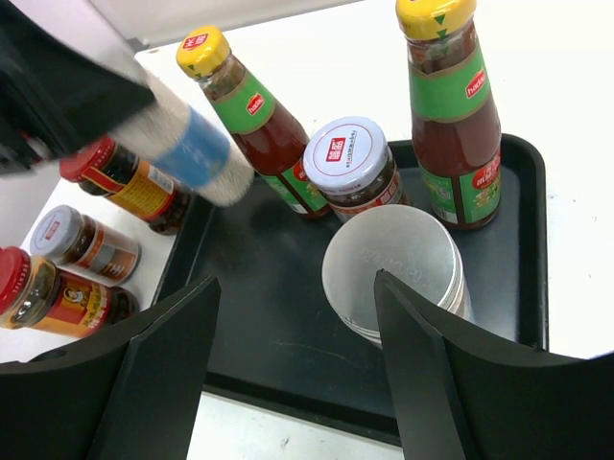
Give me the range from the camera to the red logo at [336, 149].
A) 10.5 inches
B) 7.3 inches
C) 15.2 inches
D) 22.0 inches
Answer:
A
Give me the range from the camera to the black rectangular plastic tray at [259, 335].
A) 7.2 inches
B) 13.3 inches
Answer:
B
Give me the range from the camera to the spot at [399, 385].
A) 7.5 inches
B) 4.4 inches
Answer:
B
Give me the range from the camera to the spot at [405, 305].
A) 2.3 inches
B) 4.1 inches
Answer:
B
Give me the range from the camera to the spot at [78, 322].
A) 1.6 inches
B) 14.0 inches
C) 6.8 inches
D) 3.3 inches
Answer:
B
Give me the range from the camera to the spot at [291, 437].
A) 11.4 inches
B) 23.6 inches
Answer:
A
